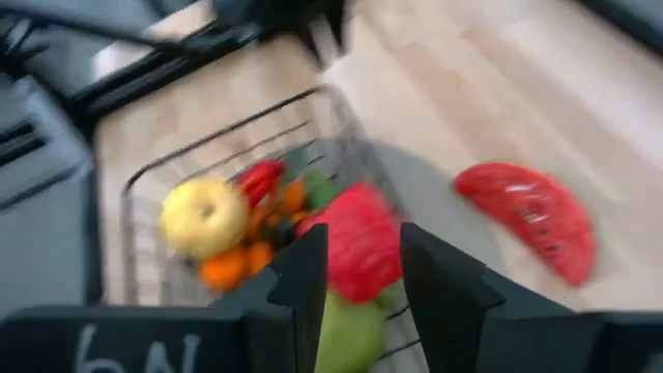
### Pick the one farther from the gripper's fingertips: the basket at (307, 124) or the red pepper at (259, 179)?
the basket

### which way does the red pepper move in the image to get to the green pear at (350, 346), up or down?
down

### Hey, can you tell me whether the basket at (307, 124) is closer to the camera or farther from it than the green pear?
farther

